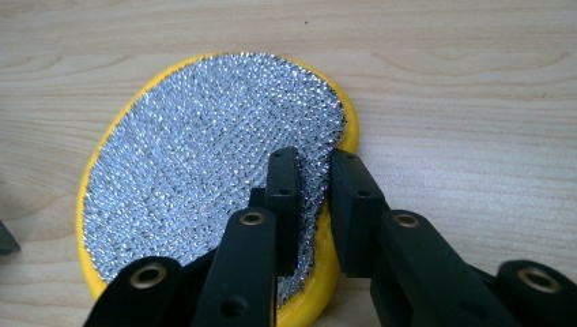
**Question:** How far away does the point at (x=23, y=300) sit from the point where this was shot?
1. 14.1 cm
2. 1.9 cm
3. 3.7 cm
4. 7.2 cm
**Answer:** 1

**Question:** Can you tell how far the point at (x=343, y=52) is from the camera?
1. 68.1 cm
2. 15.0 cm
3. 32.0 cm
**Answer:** 2

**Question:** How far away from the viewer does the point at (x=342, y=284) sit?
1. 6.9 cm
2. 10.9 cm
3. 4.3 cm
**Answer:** 2

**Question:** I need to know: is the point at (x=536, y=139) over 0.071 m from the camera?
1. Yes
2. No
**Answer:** 1

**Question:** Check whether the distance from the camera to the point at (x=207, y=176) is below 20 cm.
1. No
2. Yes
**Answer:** 2

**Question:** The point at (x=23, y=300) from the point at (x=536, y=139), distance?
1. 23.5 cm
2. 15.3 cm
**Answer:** 1

